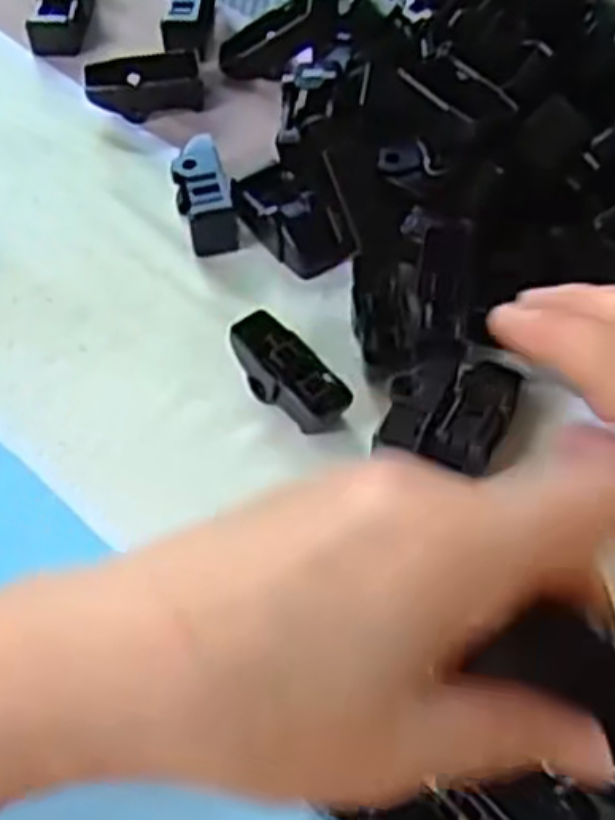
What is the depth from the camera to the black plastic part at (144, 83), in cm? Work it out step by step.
Opposite edges: (88, 99), (200, 76)
Real size across the line of sight ≈ 4.9 cm
Size in the image = √((200 - 88)² + (99 - 76)²) = 114 px
Focal length ≈ 1030 px
Depth = focal length × real size / size in the image = 1030 × 4.9 / 114 = 44.3 cm
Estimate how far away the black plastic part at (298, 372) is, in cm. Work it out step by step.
Opposite edges: (232, 323), (336, 427)
Real size across the line of sight ≈ 4.8 cm
Size in the image = √((336 - 232)² + (427 - 323)²) = 147 px
Depth = focal length × real size / size in the image = 1030 × 4.8 / 147 = 33.6 cm
